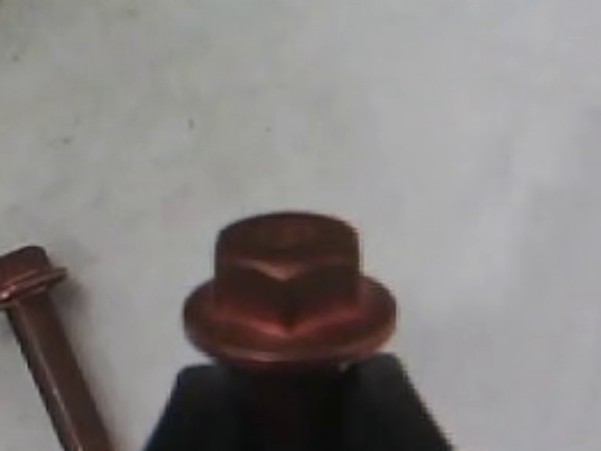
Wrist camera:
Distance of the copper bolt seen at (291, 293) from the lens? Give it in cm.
Along the camera's viewing axis, the copper bolt seen at (291, 293) is 9.8 centimetres out.
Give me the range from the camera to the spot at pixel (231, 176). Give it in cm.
The z-distance from the camera to the spot at pixel (231, 176) is 25.7 centimetres.
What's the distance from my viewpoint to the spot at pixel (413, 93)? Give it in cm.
In camera coordinates, the spot at pixel (413, 93) has a depth of 25.9 centimetres.
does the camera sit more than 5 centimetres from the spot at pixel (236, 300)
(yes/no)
yes
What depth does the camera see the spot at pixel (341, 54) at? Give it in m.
The spot at pixel (341, 54) has a depth from the camera of 0.260 metres.
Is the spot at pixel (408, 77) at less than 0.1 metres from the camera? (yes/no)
no
